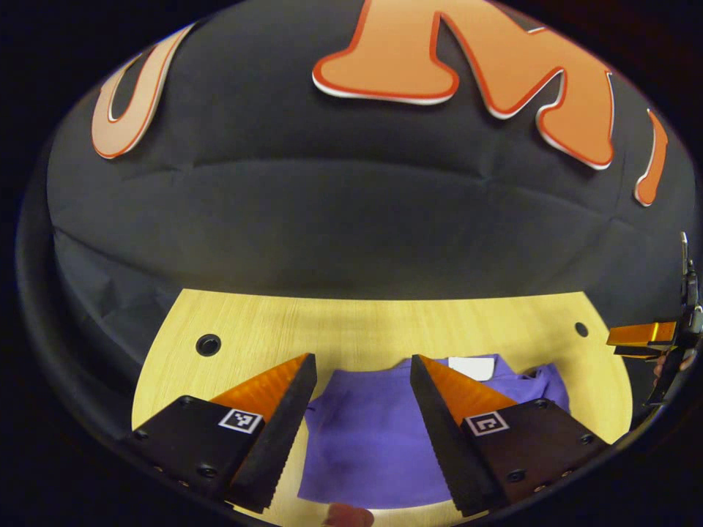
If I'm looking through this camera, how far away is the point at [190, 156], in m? About 0.220 meters from the camera.
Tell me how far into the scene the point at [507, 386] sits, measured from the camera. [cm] 28.6 centimeters.
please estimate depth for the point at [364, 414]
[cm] The depth is 27.2 centimeters.
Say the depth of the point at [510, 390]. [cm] Maybe 27.8 centimeters.
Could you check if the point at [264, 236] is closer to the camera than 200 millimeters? no
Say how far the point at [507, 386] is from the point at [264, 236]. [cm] Roughly 49.9 centimeters.
